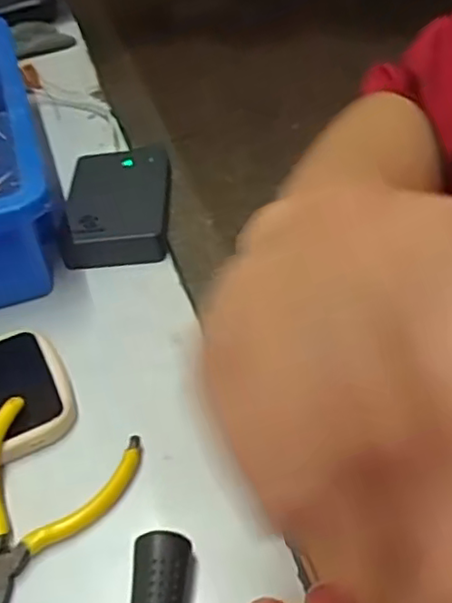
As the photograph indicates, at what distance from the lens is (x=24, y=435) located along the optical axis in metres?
0.31

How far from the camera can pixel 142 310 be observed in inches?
15.38

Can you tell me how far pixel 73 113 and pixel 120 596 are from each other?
0.41 m

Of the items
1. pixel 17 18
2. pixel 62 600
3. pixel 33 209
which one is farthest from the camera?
pixel 17 18

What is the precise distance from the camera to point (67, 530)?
28.1cm

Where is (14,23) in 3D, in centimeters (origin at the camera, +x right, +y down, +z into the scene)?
(-21.1, -27.7, 67.0)

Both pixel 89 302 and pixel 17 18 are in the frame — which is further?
pixel 17 18

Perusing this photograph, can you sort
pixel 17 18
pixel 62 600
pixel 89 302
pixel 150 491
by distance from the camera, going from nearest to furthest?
pixel 62 600 → pixel 150 491 → pixel 89 302 → pixel 17 18

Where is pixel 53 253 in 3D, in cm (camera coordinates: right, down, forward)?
(-11.1, -3.0, 41.7)

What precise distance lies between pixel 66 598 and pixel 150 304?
18.0cm

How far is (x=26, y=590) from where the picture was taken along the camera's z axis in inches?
10.42

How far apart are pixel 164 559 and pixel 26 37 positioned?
0.56m

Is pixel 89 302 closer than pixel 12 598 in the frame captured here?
No

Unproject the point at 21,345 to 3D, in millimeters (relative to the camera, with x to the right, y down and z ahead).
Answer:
(-115, 25, 363)

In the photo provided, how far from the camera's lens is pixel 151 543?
0.26 metres

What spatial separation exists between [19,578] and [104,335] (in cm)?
14.7

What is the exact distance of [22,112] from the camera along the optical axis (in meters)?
0.40

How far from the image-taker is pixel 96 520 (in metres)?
0.29

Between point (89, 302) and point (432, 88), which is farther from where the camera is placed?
point (89, 302)

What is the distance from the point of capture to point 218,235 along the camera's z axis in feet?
5.25

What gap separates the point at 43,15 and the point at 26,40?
0.03 meters

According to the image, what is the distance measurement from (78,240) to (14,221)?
0.198 ft

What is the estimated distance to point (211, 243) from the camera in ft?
5.19
